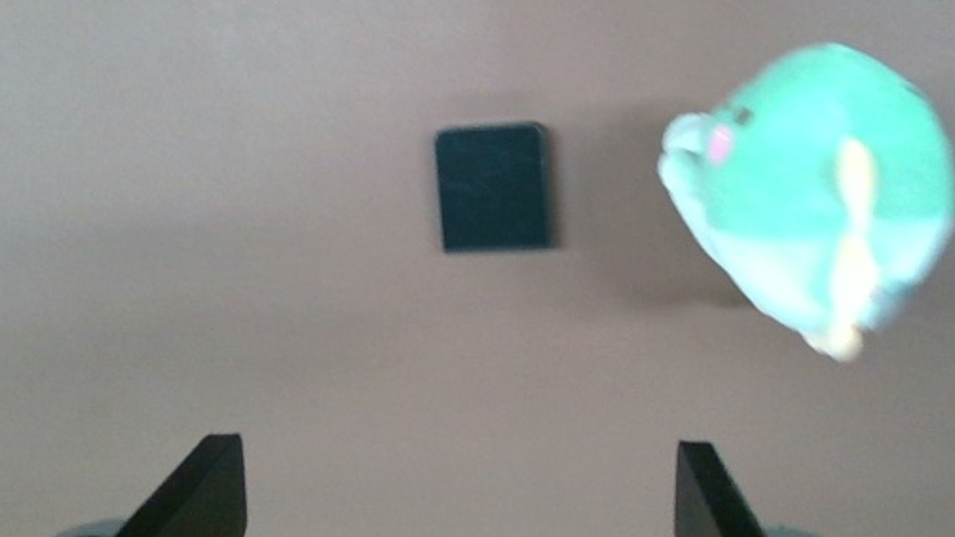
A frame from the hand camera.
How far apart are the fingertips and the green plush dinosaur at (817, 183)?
19.4 cm.

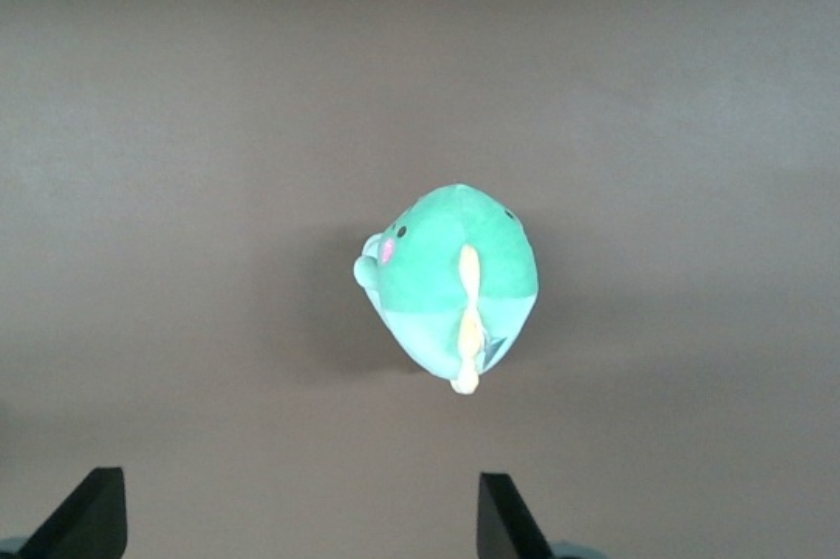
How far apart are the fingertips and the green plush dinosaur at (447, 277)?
21.9 cm.

